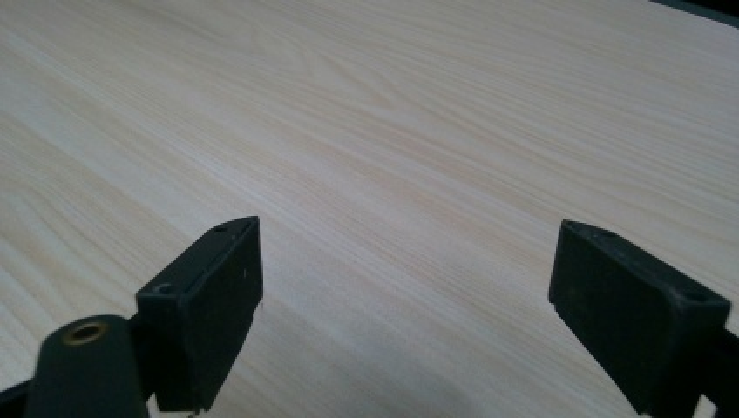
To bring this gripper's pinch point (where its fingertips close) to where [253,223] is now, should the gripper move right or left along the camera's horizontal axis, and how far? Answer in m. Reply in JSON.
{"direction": "left", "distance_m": 0.037}

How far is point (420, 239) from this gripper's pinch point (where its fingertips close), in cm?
5.4

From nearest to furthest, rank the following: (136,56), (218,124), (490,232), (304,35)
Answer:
1. (490,232)
2. (218,124)
3. (136,56)
4. (304,35)

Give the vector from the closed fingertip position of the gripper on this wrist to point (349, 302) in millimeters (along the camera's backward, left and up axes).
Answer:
(-30, 16, -26)

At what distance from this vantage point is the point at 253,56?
239mm

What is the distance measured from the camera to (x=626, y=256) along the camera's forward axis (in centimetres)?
7.7

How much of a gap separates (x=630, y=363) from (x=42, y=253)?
186 millimetres

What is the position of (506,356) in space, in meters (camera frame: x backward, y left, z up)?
(-0.136, -0.050, -0.053)

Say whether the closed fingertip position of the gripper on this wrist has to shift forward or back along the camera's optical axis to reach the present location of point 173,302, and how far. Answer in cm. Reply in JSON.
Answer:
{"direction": "back", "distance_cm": 5.0}

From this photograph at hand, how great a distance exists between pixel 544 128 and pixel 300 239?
0.166 m

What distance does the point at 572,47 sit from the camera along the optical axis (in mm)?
309

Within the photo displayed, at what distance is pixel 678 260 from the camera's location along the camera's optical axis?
175mm

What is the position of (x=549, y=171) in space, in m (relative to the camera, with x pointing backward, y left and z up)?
(-0.204, -0.099, 0.021)

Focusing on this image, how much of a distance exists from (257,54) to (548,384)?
0.774 feet

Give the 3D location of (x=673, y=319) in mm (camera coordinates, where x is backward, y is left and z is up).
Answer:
(-64, -52, -19)

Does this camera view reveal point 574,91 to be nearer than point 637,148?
No

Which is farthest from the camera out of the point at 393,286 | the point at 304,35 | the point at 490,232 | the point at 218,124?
the point at 304,35

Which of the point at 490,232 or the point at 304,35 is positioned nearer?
the point at 490,232

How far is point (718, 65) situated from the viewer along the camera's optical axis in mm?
321

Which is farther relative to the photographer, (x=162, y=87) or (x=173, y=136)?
(x=162, y=87)

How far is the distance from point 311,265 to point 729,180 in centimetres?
24.8

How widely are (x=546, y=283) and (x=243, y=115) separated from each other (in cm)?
16.9

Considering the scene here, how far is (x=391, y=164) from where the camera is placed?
0.630 feet

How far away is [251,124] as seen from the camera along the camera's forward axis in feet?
0.651

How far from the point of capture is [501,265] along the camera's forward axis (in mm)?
161

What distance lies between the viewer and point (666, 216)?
0.193 m

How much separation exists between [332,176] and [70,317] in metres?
0.113
